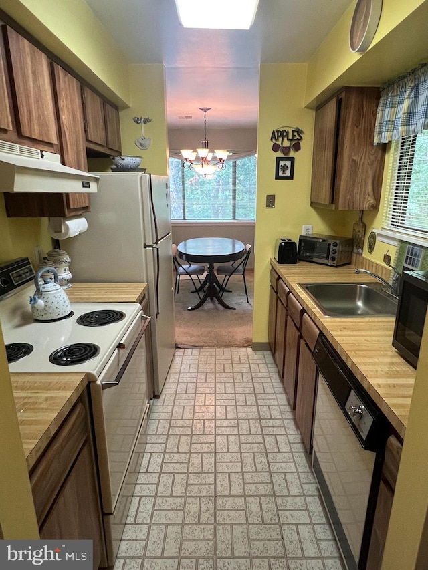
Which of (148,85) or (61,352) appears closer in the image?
(61,352)

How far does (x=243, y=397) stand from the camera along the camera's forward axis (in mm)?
2541

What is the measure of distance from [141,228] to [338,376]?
58.1 inches

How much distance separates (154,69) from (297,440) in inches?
114

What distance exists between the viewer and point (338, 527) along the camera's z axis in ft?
4.72

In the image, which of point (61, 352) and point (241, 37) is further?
point (241, 37)

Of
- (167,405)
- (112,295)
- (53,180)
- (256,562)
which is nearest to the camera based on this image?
(53,180)

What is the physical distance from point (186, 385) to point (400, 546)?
6.72ft

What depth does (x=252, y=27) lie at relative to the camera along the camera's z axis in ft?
6.63

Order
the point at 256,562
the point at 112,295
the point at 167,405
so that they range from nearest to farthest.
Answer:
the point at 256,562 < the point at 112,295 < the point at 167,405

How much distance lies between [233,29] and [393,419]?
204cm

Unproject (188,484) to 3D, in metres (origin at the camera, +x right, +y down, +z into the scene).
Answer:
(-0.14, 1.07, 1.79)

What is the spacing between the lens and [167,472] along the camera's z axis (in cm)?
188

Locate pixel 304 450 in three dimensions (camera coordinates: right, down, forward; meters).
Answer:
(0.54, 0.99, 2.01)

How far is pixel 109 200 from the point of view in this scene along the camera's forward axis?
2133 millimetres

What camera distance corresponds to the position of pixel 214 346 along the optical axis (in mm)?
3355

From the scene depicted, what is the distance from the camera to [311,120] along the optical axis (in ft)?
9.07

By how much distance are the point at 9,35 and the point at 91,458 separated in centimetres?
162

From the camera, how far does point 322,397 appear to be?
1548mm

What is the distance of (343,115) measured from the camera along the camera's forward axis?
222 cm

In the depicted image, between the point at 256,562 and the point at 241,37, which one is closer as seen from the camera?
the point at 256,562

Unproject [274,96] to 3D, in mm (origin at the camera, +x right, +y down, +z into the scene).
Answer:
(490, -1527, 2721)

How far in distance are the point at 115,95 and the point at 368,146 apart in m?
1.77
